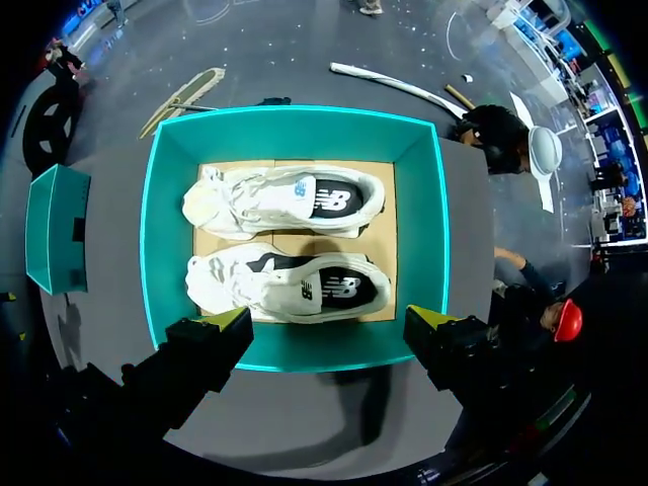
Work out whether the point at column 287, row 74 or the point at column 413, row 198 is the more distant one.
the point at column 287, row 74
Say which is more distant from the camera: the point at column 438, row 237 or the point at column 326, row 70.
the point at column 326, row 70
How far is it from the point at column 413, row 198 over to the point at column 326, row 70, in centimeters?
~144.8 cm
